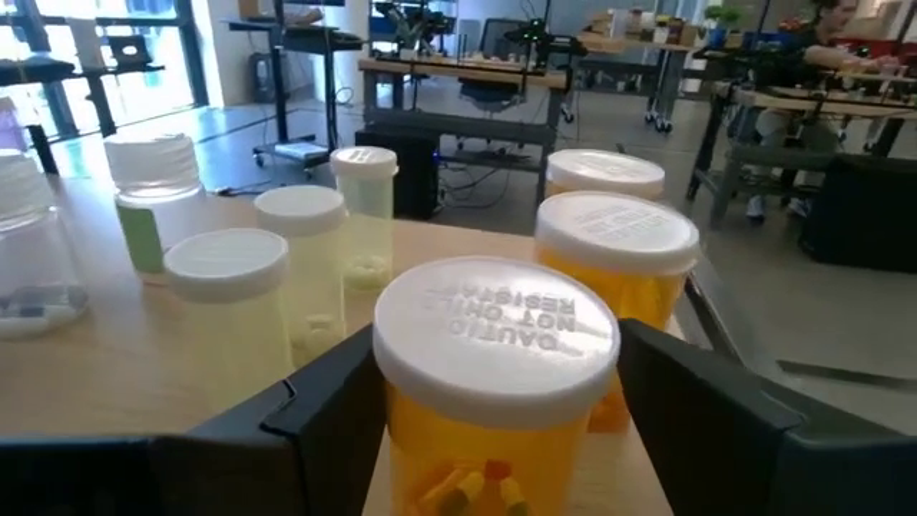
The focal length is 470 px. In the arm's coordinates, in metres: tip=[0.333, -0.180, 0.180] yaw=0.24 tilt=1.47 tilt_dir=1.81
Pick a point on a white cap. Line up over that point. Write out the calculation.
White cap: at (495, 344)
Spot straight below the gripper: (512, 338)
Error right in the picture: about -0.006 m
Error up in the picture: about -0.025 m
Picture right, in the arm's axes = (cos(yaw), sin(yaw)) = (cos(0.24), sin(0.24)) = (0.971, 0.238)
Picture up, in the arm's axes = (-sin(yaw), cos(yaw)) = (-0.238, 0.971)
Move = error right * picture right + error up * picture up = -0.006 * (0.971, 0.238) + (-0.025) * (-0.238, 0.971) = (0.000, -0.026) m
New position = tip + move = (0.333, -0.180) + (0.000, -0.026) = (0.333, -0.206) m
Length of the move = sqrt(0.000^2 + (-0.026)^2) = 0.026 m
Lined up to begin with (within 0.02 m)? 0.026 >= 0.02, so no
